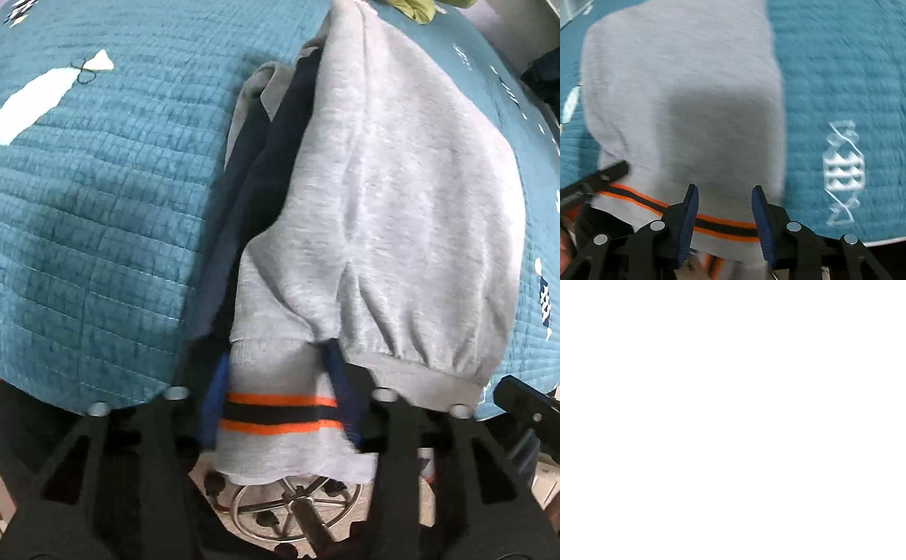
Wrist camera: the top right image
Q: What's the distance to point (735, 94) from the camera position? Use a full sentence.
A: The depth of point (735, 94) is 175 millimeters.
Q: What's the depth to the sweatshirt at (685, 79)? Use a full sentence.
A: From the lens, the sweatshirt at (685, 79) is about 188 millimeters away.
Q: Are the camera and the hem at (723, 225) separated by more than 400 millimeters? True or false?
A: false
Q: Give me the depth of point (867, 201). Use a full sentence.
A: From the look of it, point (867, 201) is 144 millimeters from the camera.
Q: Depth ordering question: point (619, 153) in front of point (738, 154) relative to the camera? True or false?
A: false
Q: For point (841, 192) and point (685, 51), whose distance to the camera is larger? Use a full sentence.
A: Ranking point (841, 192) and point (685, 51) by depth, the farther comes out as point (685, 51).
Q: depth from camera for the bedspread at (879, 70)
Use a full sentence.
A: The distance between the lens and the bedspread at (879, 70) is 147 millimeters.
